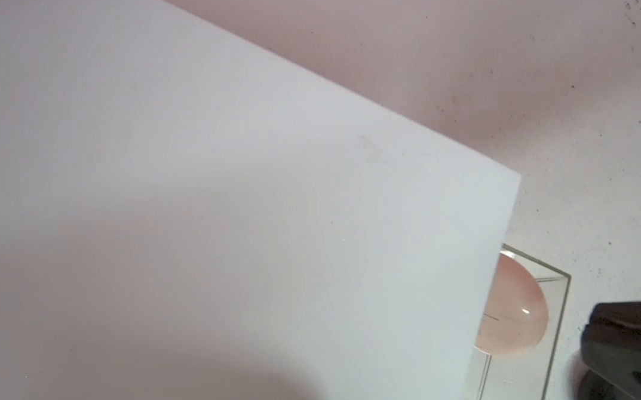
Q1. Is the gap between the camera and the surface at <350, 241> smaller than 0.05 meters?
A1. No.

Q2. How far away does the surface at <148, 354> sit from the point where this was shot (m)?
A2. About 0.095 meters.

Q3. What distance separates the surface at <606, 166> from the camera (m)?
A3. About 0.297 meters.

Q4. How much distance separates the camera from the surface at <189, 58> (m)?
A4. About 0.118 meters.

Q5. please estimate depth for the surface at <292, 293>
(in m)
A5. About 0.102 meters.

